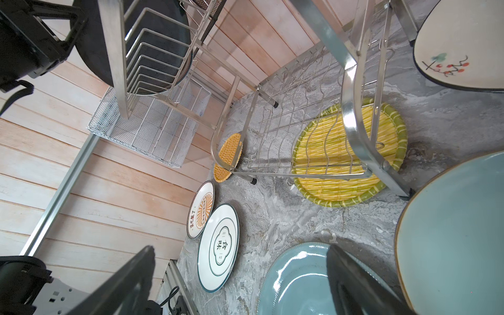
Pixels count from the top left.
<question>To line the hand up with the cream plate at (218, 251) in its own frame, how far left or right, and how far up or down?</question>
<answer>54 mm left, then 345 mm down</answer>
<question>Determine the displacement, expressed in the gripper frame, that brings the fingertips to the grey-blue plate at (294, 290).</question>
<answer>86 mm right, then 204 mm down, then 89 mm forward</answer>
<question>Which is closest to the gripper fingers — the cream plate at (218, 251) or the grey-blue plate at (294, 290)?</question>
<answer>the grey-blue plate</answer>
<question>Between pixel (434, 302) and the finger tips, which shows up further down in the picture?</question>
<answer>pixel (434, 302)</answer>
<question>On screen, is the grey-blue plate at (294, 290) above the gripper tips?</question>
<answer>no</answer>
